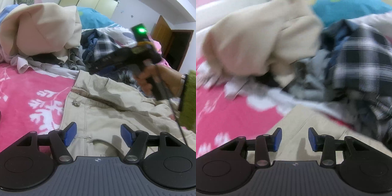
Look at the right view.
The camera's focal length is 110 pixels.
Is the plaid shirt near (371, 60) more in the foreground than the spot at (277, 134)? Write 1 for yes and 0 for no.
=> 0
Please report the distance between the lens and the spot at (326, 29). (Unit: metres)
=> 0.236 metres
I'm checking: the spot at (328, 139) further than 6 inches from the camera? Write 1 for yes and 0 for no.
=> 0
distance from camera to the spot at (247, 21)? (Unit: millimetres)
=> 154 millimetres
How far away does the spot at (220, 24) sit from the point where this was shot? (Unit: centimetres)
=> 15.4 centimetres
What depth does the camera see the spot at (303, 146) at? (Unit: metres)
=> 0.165 metres
